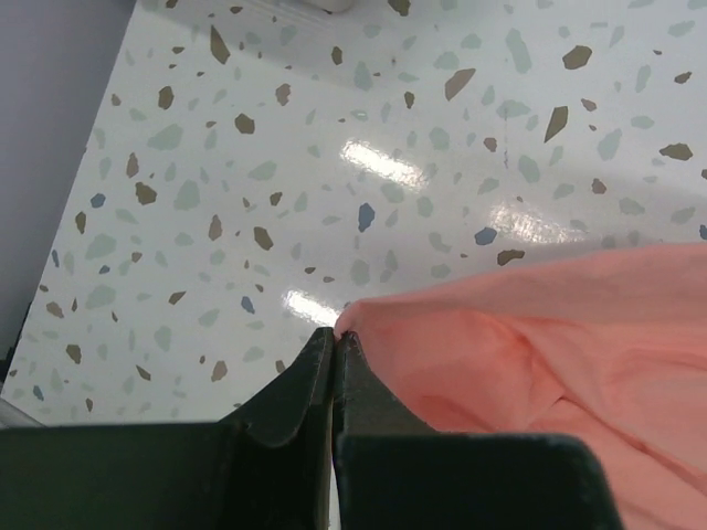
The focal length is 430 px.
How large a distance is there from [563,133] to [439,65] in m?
0.100

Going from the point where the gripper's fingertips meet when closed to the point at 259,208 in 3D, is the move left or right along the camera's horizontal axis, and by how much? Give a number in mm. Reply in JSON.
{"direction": "left", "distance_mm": 73}

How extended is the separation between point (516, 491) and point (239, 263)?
33.9cm

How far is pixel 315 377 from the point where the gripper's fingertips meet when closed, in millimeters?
49

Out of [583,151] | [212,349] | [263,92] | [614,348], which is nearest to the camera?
[614,348]

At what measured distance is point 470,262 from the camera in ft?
1.029

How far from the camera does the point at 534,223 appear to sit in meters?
0.303

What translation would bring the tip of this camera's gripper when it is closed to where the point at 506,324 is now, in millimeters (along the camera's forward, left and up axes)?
(123, -100, -11)

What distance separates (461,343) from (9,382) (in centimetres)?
42.6

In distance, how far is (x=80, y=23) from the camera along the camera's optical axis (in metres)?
0.356

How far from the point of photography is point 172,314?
1.201 feet

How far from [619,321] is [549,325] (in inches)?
1.71

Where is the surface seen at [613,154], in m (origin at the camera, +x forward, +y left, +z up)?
(0.290, -0.172, 0.078)

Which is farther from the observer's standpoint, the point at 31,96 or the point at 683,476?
the point at 31,96

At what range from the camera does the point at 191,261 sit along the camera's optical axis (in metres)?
0.360

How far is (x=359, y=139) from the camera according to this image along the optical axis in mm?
325

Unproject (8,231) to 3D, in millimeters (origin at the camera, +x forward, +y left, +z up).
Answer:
(382, 316, 33)

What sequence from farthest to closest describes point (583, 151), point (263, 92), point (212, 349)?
point (212, 349) → point (263, 92) → point (583, 151)

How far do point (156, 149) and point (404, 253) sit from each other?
22.7cm

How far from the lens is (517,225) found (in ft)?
1.002

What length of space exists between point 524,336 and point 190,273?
0.265 metres

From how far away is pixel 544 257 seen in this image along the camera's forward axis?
303 mm

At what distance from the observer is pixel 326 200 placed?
1.093ft

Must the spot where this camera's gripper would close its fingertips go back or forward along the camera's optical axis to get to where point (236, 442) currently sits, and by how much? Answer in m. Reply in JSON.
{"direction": "back", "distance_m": 0.110}

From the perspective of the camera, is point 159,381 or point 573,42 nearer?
point 573,42

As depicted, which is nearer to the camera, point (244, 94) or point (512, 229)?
point (512, 229)

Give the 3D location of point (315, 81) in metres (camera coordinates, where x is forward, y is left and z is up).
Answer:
(0.329, 0.035, 0.144)
